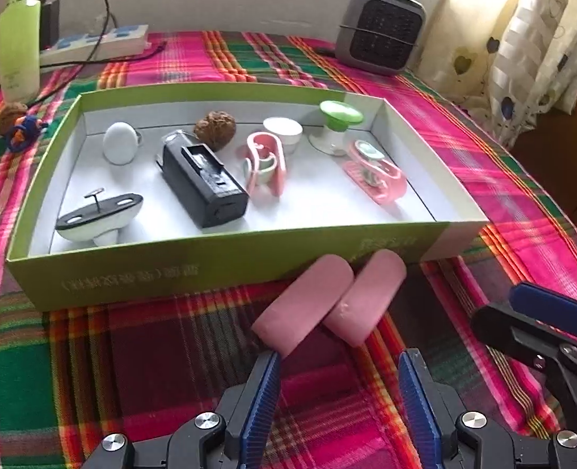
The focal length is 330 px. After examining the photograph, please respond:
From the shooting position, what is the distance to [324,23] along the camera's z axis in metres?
0.56

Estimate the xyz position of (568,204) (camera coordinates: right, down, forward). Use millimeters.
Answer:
(861, -128, 740)

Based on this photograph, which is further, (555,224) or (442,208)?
(555,224)

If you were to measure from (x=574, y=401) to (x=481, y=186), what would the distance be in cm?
24.6

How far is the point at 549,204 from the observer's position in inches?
11.78

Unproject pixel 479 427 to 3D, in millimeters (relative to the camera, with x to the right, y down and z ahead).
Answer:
(47, 48, 61)

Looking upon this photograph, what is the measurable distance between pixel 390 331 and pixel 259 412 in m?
0.09

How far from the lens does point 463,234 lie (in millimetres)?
168

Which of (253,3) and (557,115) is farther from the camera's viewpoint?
(557,115)

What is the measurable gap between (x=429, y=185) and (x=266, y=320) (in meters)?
0.16

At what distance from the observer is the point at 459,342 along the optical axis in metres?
0.15

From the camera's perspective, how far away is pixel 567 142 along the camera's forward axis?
703 mm

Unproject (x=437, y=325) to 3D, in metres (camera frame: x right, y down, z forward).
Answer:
(0.077, 0.047, 0.152)

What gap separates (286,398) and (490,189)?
0.886ft

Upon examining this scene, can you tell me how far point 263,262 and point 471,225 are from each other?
0.12 meters

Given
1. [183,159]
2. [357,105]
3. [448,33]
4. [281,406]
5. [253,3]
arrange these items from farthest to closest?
[448,33] > [253,3] > [357,105] > [183,159] > [281,406]

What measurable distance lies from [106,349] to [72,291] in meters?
0.03

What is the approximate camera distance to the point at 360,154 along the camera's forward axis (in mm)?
209

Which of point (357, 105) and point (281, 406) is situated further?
point (357, 105)

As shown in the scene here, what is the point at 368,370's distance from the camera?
0.424 ft

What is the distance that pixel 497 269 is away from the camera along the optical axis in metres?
0.19

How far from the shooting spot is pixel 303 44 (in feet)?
1.54

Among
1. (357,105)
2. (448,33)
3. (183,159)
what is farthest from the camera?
(448,33)
